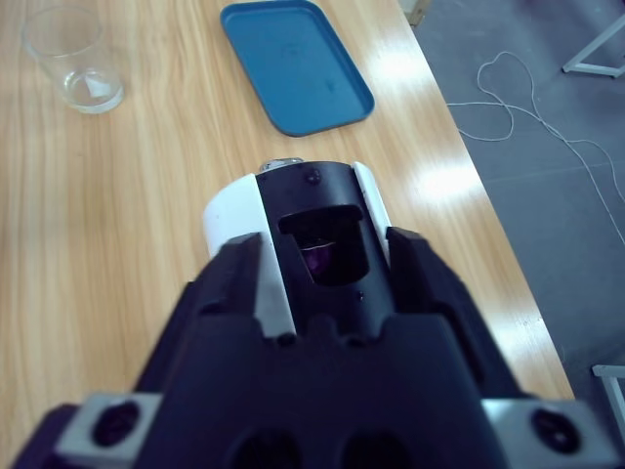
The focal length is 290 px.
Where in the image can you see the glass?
(74, 61)

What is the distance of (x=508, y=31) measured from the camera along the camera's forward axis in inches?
81.88

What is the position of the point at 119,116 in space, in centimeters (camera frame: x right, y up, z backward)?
(-24.5, 16.1, -35.1)

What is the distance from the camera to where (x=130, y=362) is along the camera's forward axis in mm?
281

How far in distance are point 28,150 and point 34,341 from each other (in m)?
0.209

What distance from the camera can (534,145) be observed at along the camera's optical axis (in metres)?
1.750

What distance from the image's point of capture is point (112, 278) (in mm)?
298

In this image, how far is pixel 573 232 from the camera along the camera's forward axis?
1610 millimetres

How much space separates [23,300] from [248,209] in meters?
0.297

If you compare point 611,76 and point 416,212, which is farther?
point 611,76

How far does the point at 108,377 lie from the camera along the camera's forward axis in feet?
0.892

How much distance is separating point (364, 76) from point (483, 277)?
368 millimetres

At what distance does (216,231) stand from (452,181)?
1.374ft

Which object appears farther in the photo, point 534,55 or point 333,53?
point 534,55

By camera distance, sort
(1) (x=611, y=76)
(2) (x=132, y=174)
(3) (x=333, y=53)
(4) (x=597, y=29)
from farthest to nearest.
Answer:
(4) (x=597, y=29) → (1) (x=611, y=76) → (3) (x=333, y=53) → (2) (x=132, y=174)

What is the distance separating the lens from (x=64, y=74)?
292 millimetres

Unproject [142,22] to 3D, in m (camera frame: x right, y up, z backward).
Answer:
(-0.252, 0.318, -0.399)

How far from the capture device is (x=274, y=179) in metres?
0.134
